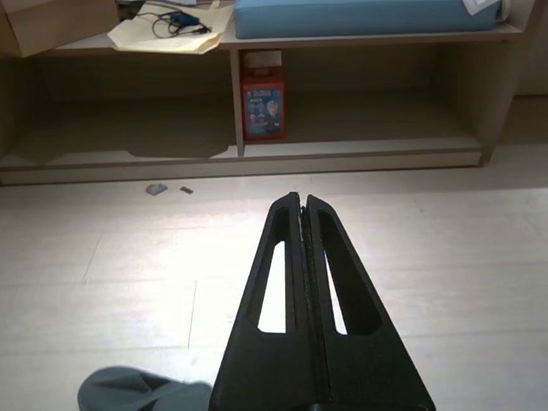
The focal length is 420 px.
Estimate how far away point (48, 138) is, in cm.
139.1
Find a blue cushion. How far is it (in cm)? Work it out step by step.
Pixel: (273, 13)
Endpoints: (235, 15), (496, 15)
Apparent size = 496 - 235 = 261 px
Actual size ≈ 68.8 cm
Depth = focal length * actual size / apparent size = 420 * 68.8 / 261 = 110.7 cm
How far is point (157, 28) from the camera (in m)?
1.12
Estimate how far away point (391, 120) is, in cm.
145.2
